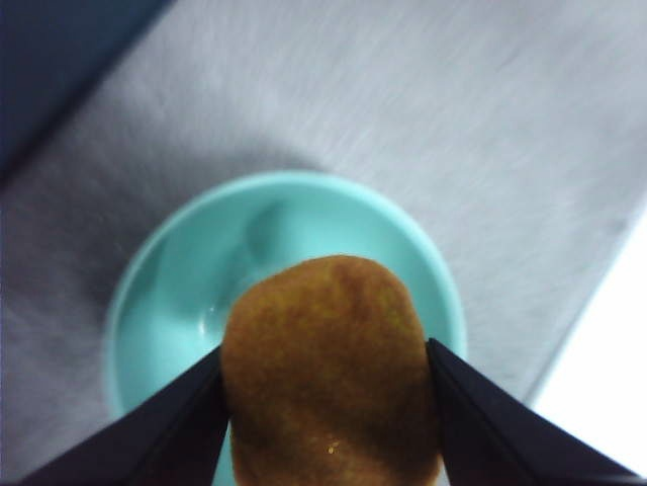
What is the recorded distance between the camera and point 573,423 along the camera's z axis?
238 millimetres

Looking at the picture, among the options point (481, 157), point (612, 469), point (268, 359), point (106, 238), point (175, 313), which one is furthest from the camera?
point (481, 157)

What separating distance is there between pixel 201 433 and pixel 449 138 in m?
0.19

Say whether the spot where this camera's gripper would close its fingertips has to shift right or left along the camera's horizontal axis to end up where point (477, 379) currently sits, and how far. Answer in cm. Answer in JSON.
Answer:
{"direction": "right", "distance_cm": 3.0}

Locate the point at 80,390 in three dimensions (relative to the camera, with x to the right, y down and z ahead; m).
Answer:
(-0.104, 0.061, 0.192)

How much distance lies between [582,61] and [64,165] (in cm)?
27.1

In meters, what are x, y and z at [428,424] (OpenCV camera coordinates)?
(0.022, 0.041, 0.103)

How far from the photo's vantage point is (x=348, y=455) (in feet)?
0.32

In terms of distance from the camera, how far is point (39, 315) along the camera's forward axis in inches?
7.54

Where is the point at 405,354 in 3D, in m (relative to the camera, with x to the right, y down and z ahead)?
(0.017, 0.026, 0.106)

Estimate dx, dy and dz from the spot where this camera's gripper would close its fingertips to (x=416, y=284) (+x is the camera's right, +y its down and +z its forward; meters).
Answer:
(0.031, -0.014, 0.051)

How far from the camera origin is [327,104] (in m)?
0.23

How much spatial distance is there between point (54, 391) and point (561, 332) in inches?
9.49

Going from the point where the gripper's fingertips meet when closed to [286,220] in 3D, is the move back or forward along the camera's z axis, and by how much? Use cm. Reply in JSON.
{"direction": "forward", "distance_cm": 5.9}

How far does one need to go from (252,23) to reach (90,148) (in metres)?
0.10

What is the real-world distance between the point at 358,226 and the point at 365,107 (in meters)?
0.08

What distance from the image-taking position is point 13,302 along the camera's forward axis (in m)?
0.19

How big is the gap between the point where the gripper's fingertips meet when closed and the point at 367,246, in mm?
66

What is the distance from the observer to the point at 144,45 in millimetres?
210

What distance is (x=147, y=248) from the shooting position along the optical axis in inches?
6.10

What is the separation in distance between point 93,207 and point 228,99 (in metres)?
0.08

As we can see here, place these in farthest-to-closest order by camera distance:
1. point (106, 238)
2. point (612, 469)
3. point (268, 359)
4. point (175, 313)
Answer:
1. point (106, 238)
2. point (175, 313)
3. point (268, 359)
4. point (612, 469)

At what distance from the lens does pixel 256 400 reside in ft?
0.32

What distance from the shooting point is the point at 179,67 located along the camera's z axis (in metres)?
0.21

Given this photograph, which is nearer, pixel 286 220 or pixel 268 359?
pixel 268 359

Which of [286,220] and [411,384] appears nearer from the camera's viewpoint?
[411,384]

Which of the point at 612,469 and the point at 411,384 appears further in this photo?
the point at 411,384
